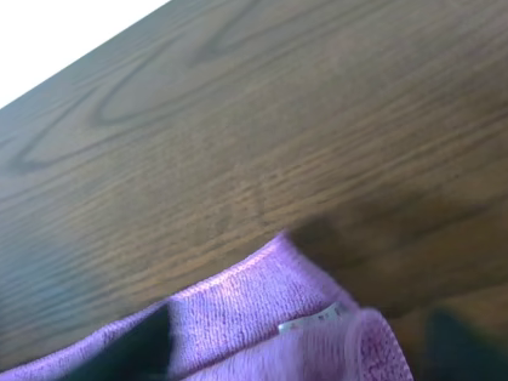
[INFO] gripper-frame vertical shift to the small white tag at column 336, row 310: Down 40 mm.
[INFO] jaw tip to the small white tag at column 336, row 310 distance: 68 mm.
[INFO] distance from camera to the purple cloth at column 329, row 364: 145 mm.
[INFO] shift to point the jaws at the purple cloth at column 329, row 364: Right 11 mm / down 49 mm.
